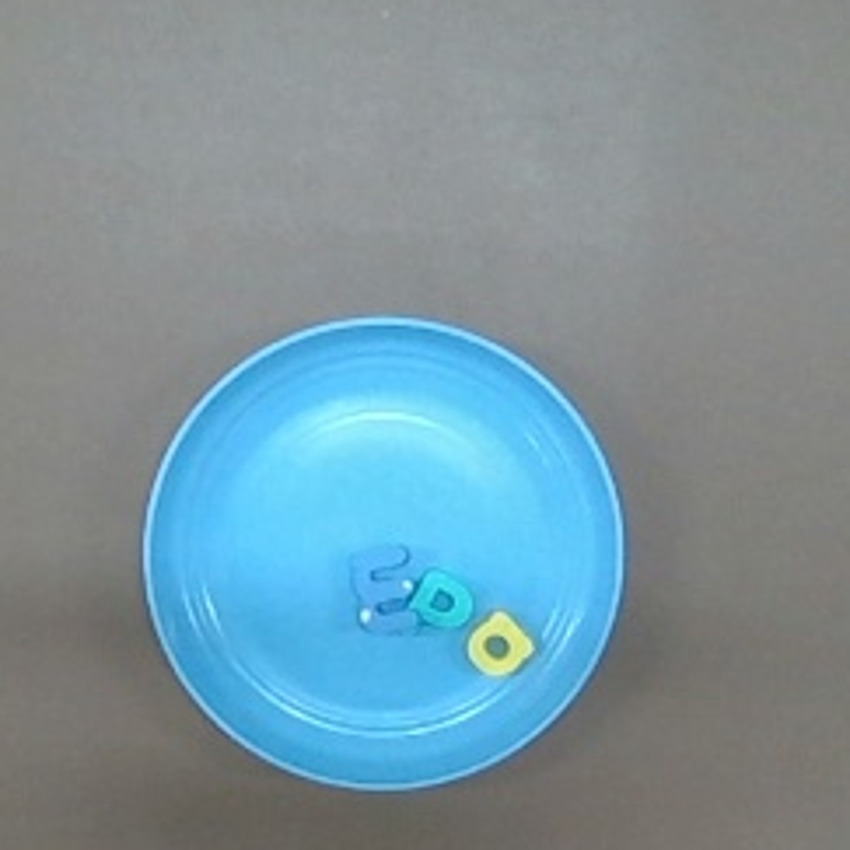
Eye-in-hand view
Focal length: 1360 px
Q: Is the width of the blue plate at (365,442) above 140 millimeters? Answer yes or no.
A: yes
